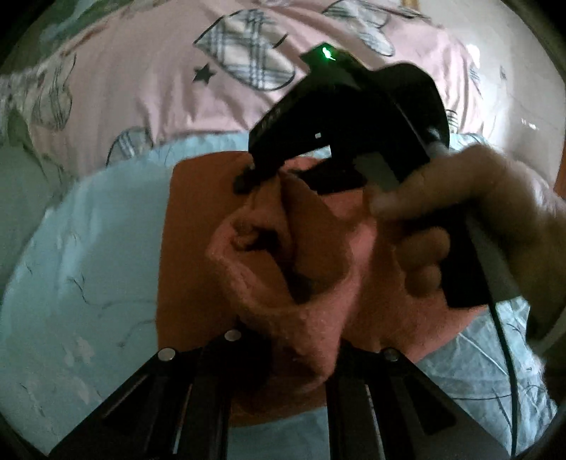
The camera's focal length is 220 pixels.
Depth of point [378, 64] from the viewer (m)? 0.35
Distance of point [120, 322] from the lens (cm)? 18
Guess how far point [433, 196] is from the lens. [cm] 8
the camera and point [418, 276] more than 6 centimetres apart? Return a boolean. true
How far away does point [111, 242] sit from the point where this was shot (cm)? 24
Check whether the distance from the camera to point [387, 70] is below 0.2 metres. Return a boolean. true
